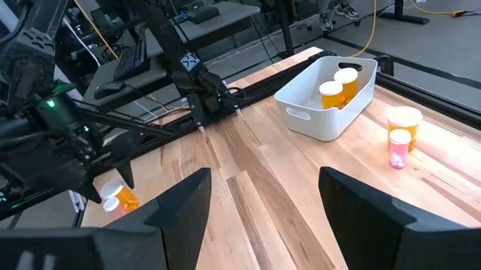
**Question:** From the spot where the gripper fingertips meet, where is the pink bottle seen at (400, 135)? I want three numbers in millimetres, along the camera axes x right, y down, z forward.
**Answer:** [216, -19, 244]

